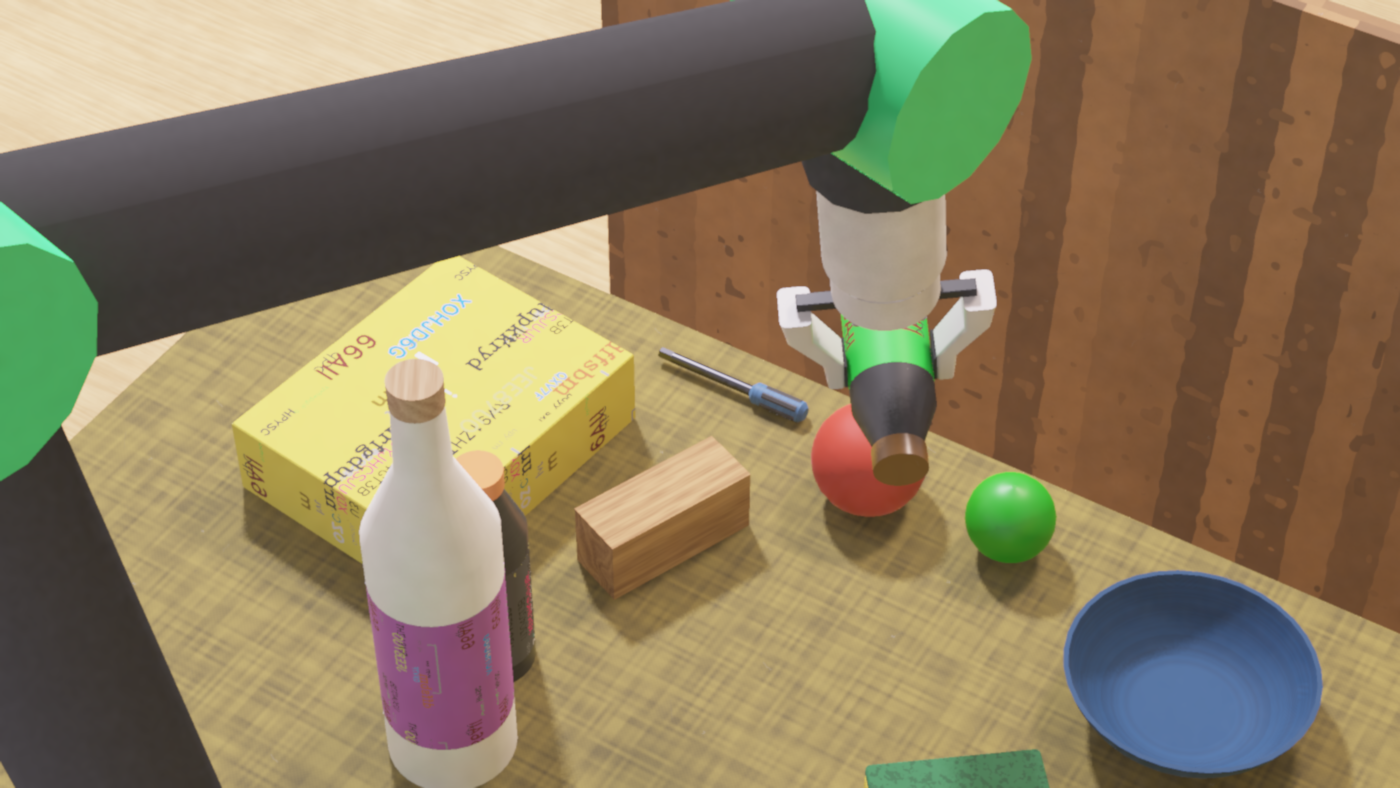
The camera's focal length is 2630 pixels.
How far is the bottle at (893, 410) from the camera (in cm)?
144.2
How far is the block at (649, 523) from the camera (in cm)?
163.3
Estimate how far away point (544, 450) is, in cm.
165.4
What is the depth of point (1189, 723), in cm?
155.5
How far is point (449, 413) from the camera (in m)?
1.655
